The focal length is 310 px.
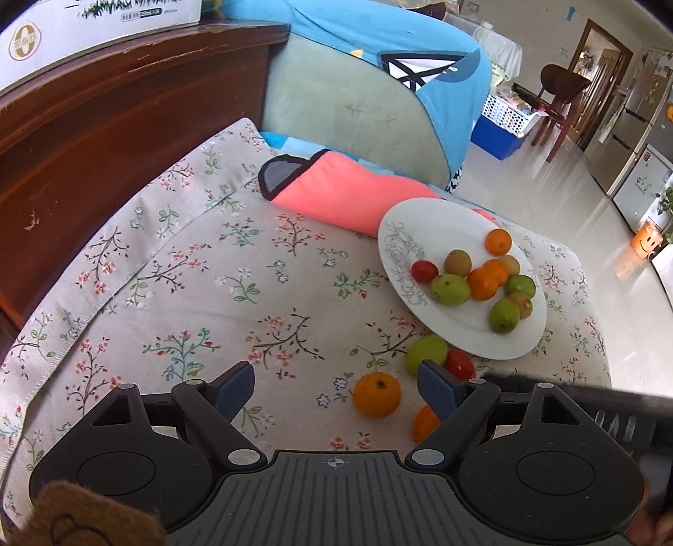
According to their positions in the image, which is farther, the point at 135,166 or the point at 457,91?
the point at 457,91

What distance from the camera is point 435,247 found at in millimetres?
315

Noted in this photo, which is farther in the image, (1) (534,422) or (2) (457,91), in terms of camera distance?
(2) (457,91)

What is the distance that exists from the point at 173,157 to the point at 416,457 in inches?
13.43

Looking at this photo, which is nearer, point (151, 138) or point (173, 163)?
point (151, 138)

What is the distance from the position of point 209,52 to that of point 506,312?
0.379m

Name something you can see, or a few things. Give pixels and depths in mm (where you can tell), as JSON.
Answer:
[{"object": "floor", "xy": [567, 189], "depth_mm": 1657}, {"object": "white plate", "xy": [420, 234], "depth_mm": 317}, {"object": "red tomato", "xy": [460, 364], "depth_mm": 219}, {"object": "green fruit", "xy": [425, 353]}, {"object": "pink cushion", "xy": [336, 193], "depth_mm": 314}, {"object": "dark wooden headboard", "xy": [105, 125], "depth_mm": 176}]

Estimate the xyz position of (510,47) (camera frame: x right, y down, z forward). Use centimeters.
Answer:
(124.5, -174.4, 147.8)

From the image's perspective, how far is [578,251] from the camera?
3.737 feet

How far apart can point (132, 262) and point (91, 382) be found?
0.108 meters

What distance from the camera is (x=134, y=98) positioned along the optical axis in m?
0.189

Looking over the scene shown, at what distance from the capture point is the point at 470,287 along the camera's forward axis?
0.265 m

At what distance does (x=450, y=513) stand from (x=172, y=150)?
354 mm

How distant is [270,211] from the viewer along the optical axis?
31.4 cm

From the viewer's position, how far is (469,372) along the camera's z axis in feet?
0.715

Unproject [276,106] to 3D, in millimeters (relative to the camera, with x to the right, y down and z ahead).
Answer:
(-95, -291, 427)

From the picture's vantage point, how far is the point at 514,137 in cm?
136.3

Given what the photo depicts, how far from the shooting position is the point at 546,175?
64.62 inches
